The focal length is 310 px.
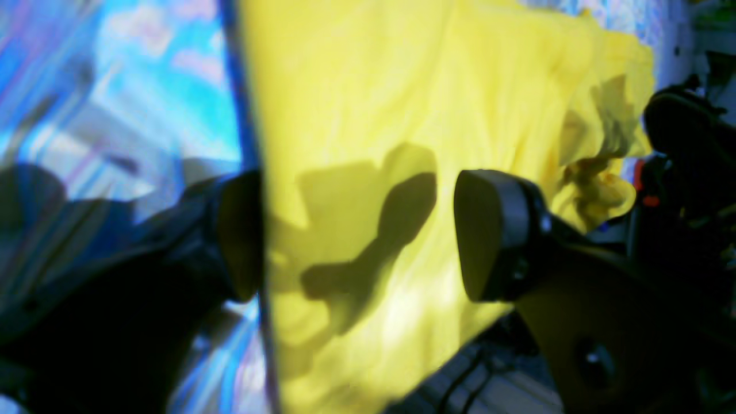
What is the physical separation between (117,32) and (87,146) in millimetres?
30

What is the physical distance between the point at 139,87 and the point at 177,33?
18 mm

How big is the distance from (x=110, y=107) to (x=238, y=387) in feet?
0.339

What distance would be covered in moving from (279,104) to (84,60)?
1.83 inches

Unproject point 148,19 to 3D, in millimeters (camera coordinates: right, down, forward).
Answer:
(-59, -50, 81)

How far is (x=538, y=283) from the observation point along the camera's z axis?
0.076 metres

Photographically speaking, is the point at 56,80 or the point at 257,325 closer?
the point at 56,80

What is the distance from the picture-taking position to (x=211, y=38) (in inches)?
3.57

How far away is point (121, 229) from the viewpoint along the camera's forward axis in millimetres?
88

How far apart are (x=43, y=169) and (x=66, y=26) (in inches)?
1.36

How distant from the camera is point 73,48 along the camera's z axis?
0.240ft

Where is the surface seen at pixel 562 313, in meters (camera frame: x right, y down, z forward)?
(0.042, 0.023, 0.070)

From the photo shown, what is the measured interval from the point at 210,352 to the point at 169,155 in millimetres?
66

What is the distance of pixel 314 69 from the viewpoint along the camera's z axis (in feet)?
0.325

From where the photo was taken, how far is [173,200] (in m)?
0.094

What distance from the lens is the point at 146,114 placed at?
0.085 meters

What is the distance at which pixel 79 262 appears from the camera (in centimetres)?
8.3

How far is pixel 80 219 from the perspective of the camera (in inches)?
3.21

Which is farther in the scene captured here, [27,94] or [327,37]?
[327,37]

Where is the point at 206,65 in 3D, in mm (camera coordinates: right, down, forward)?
(-49, -43, 91)

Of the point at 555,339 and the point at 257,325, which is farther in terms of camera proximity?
the point at 257,325
